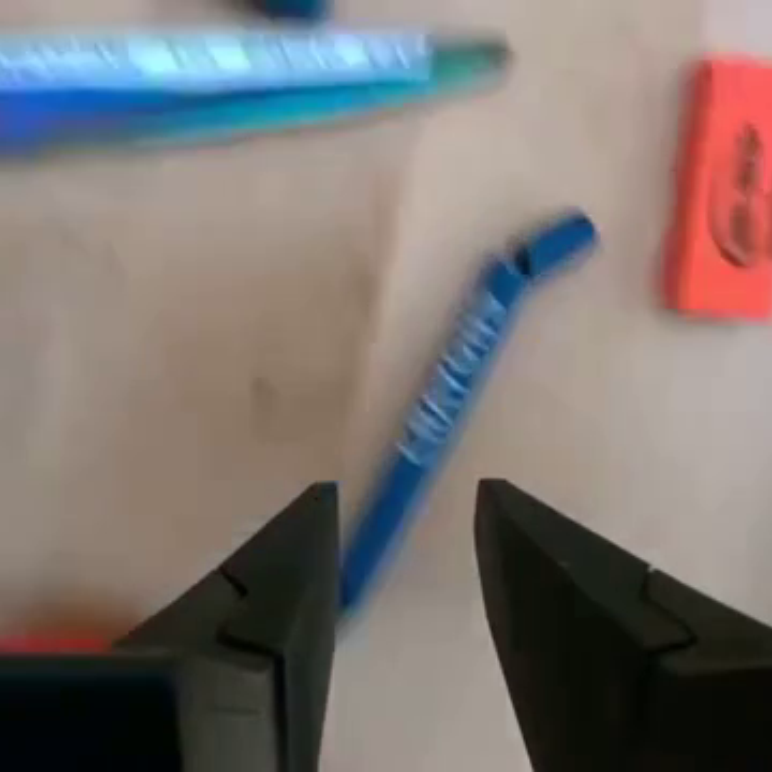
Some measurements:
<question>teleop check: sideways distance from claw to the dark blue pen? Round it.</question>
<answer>right: 0.01 m</answer>
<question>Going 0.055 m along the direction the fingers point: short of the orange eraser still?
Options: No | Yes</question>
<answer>No</answer>
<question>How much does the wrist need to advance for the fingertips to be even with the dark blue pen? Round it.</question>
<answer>0.02 m</answer>
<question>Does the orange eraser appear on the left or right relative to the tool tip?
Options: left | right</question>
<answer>right</answer>
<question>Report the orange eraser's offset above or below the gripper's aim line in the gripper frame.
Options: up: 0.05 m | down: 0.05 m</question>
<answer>up: 0.05 m</answer>
